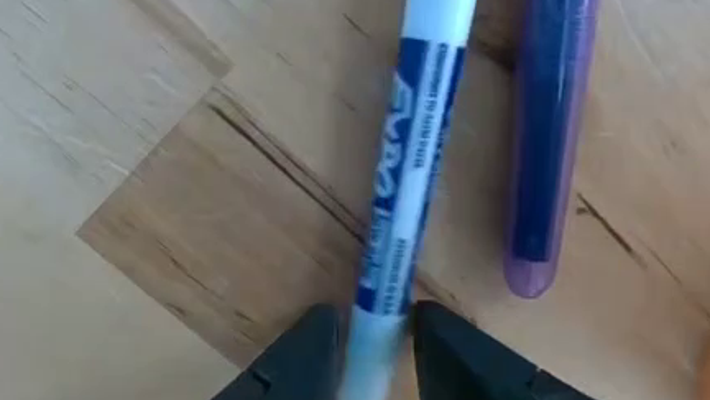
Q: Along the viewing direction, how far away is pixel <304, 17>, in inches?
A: Around 3.7 in
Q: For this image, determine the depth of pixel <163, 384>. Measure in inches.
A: Around 4.3 in
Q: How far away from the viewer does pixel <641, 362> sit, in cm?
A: Around 12.2 cm
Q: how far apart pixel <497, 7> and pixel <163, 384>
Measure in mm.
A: Around 99 mm
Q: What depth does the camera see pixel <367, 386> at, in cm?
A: Around 10.2 cm
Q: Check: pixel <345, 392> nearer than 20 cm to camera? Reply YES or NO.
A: YES
